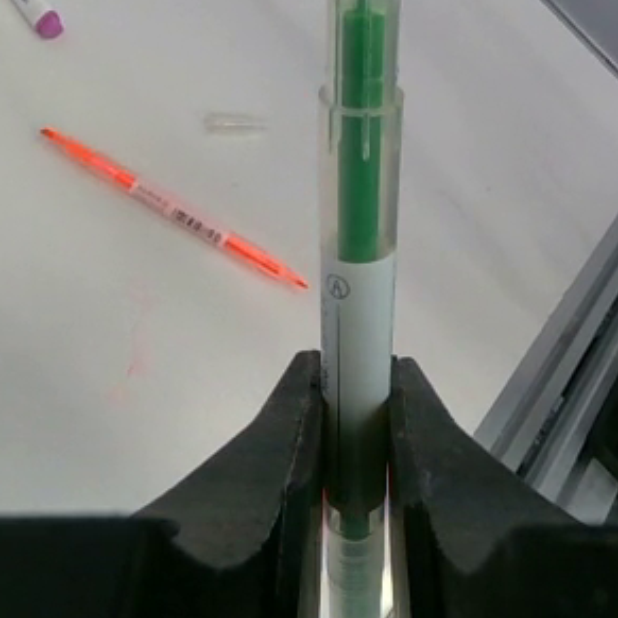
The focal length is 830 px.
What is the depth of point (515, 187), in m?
0.523
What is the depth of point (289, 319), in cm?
38.7
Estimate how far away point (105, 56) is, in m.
0.404
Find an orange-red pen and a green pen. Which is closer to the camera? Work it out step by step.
Orange-red pen: pixel (162, 202), depth ≈ 37.6 cm
Green pen: pixel (359, 98), depth ≈ 9.9 cm
Comparison: 9.9 < 37.6
Closer: green pen
